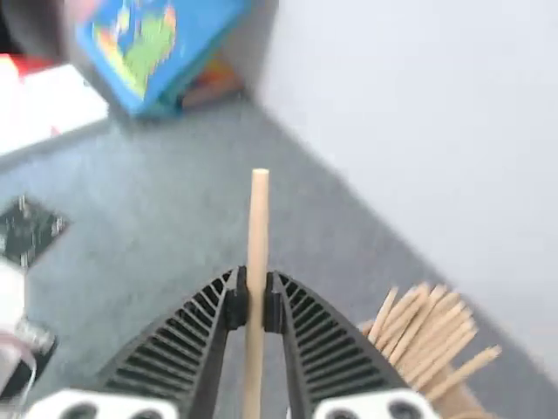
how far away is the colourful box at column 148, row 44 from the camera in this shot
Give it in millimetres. 551 mm.
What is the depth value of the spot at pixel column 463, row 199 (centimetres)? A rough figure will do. 47 cm.
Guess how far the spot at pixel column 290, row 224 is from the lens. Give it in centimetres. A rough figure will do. 51 cm.
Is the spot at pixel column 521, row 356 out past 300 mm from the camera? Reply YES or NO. YES.
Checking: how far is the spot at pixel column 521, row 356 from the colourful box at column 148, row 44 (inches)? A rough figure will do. 25 in.
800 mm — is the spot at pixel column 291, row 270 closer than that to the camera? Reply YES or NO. YES.
